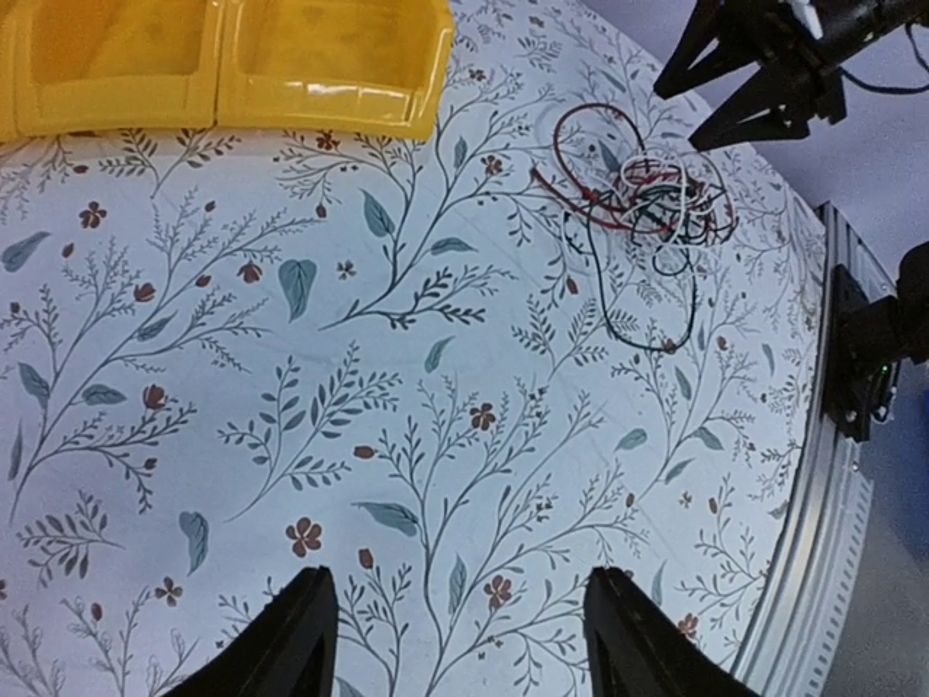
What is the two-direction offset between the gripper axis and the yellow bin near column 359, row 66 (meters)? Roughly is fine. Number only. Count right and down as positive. -0.07, -0.13
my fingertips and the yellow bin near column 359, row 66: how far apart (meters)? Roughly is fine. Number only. 0.32
